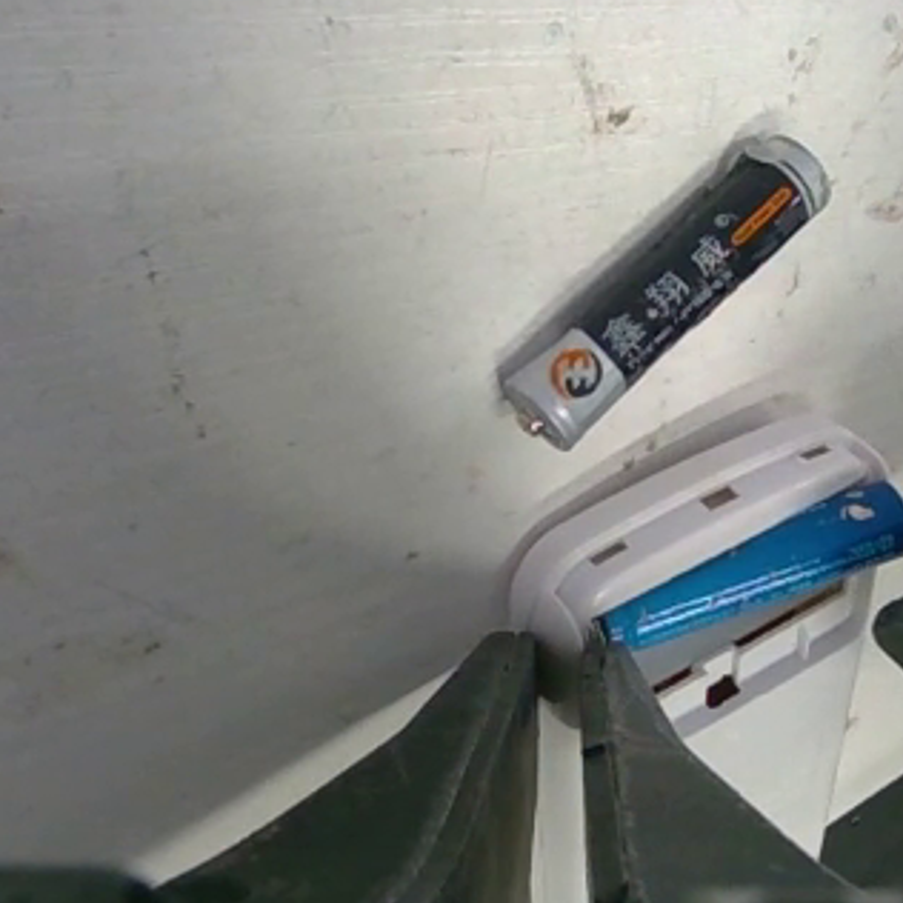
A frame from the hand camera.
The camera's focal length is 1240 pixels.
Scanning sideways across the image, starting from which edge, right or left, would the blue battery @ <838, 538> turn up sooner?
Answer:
right
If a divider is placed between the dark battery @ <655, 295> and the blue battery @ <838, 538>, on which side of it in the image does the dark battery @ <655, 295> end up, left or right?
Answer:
left
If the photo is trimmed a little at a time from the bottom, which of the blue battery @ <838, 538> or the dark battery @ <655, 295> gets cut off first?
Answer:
the blue battery
